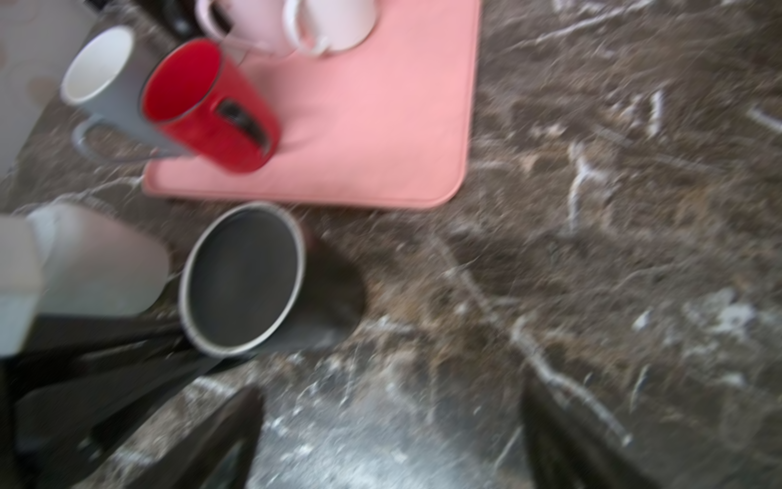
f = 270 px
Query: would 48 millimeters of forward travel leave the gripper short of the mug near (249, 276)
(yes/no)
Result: Yes
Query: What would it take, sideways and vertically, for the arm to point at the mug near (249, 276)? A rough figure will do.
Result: Go 78 millimeters left and 6 millimeters up.
